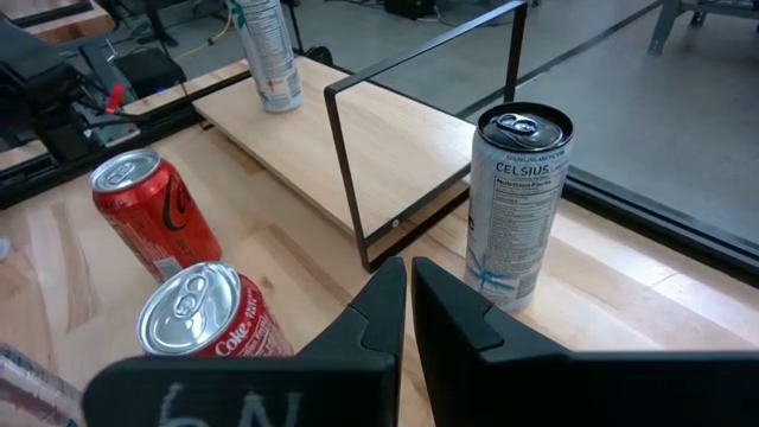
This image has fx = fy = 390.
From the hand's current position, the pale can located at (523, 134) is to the right.
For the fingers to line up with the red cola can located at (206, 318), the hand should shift 9.6 centimeters to the left.
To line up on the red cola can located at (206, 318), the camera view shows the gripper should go down.
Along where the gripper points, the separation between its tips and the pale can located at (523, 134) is 12.3 centimeters.
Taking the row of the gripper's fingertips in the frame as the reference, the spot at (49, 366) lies below it.
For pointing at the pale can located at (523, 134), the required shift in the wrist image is up.
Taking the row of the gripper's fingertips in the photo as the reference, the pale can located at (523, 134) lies above it.
